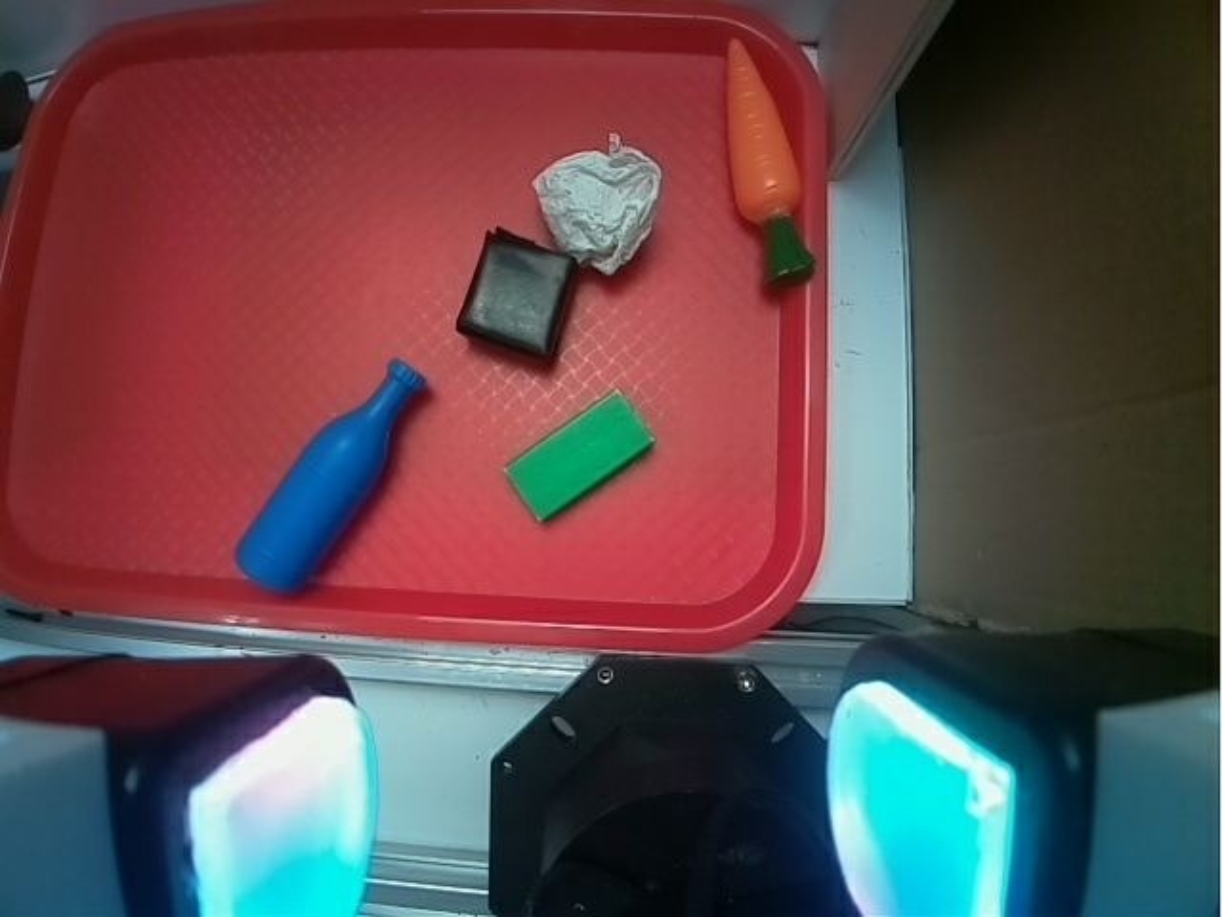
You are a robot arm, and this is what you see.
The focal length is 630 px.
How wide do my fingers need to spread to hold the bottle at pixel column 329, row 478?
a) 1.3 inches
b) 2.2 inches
a)
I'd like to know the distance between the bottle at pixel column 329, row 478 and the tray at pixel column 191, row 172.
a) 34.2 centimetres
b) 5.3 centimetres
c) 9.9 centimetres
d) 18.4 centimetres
d)
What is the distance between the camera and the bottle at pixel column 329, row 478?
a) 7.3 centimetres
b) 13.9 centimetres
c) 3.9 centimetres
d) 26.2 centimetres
d)
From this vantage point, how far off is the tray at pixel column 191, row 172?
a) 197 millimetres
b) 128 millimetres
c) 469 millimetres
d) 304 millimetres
d)
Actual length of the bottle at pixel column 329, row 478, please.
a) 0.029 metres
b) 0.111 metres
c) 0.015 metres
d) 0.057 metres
b)
